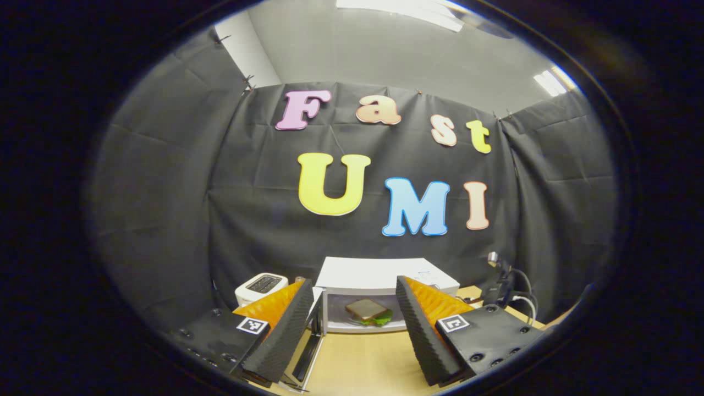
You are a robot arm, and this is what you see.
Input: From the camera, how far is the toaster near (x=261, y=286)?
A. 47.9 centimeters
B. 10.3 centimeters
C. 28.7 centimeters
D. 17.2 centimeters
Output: A
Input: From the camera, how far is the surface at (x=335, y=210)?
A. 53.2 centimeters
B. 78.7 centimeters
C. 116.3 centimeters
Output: B
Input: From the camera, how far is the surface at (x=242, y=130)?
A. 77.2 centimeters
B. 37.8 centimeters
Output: A
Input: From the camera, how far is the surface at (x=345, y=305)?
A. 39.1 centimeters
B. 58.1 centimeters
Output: B
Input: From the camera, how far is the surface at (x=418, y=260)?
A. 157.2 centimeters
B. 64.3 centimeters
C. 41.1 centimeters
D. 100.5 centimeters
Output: B
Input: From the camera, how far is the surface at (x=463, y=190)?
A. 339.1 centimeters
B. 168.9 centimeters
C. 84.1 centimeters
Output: C
